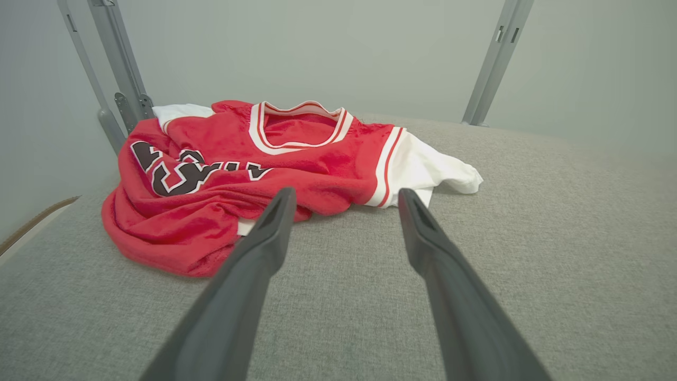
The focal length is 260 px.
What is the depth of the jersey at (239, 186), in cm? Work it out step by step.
True size ~ 33.2 cm
Edges: (107, 197), (474, 168)
Apparent size = sqrt((474 - 107)**2 + (197 - 168)**2) = 368 px
Distance = focal length * true size / apparent size = 260 * 33.2 / 368 = 23.5 cm
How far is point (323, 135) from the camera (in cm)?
31.4
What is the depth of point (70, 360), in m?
0.130
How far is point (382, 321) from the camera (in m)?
0.159
